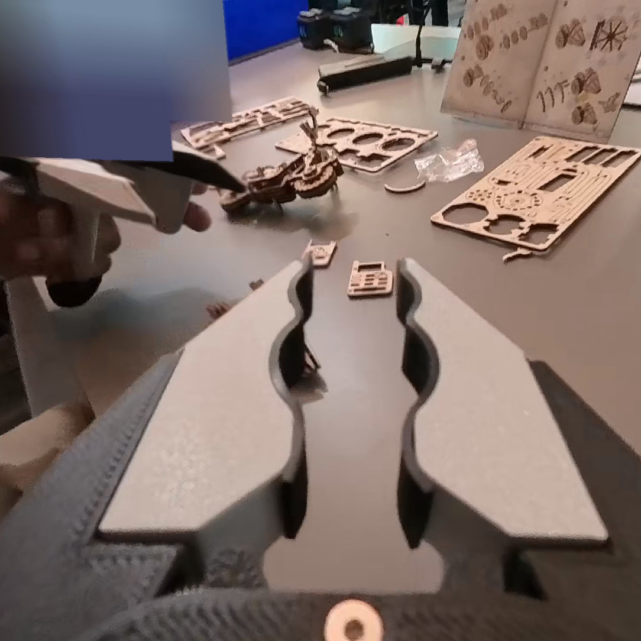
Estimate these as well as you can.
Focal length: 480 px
Nearer to camera: point (x=353, y=256), or point (x=379, y=580)?
[1] point (x=379, y=580)
[2] point (x=353, y=256)
1
Nearer to camera: point (x=341, y=197), or point (x=110, y=319)?
[1] point (x=341, y=197)
[2] point (x=110, y=319)
2
Nearer to camera: point (x=605, y=226), or point (x=563, y=106)?
[1] point (x=605, y=226)
[2] point (x=563, y=106)
1
